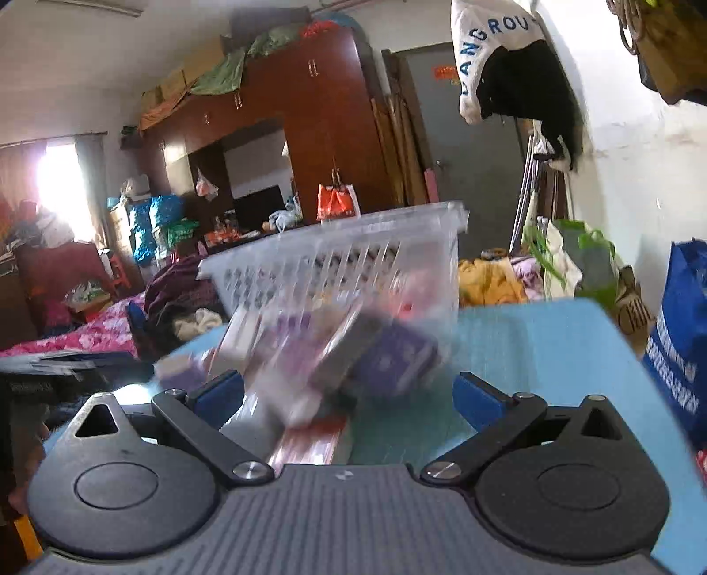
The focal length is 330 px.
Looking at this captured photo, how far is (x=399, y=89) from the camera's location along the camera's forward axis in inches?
97.71

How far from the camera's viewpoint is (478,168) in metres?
2.367

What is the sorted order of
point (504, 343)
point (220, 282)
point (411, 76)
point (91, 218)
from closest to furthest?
point (504, 343) < point (220, 282) < point (411, 76) < point (91, 218)

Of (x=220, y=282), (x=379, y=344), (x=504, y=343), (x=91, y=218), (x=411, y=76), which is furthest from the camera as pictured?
(x=91, y=218)

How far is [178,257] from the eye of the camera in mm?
2842

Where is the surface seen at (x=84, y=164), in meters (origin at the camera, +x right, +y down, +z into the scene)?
(-2.995, -1.483, 2.587)

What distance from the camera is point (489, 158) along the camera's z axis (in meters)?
2.313

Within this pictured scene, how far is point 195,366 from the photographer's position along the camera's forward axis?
0.874 ft

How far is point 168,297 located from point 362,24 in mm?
2922

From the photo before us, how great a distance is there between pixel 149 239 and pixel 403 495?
3626 millimetres

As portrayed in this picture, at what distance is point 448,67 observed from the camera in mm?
2127

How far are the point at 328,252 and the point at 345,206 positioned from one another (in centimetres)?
226.1

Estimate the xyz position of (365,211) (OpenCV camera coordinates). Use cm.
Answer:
(12.0, -64.6, 248.0)

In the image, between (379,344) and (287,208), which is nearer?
(379,344)

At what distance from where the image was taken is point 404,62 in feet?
7.549

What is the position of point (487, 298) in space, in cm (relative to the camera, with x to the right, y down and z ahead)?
(43.8, 0.9, 99.1)

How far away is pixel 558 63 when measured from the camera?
2.802 feet

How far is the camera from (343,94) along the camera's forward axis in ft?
7.222

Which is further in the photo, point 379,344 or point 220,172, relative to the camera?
point 220,172

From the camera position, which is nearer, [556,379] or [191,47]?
[556,379]

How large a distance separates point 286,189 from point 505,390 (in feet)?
10.460

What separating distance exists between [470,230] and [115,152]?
4.022 m

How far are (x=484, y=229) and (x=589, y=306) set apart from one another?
2415 millimetres
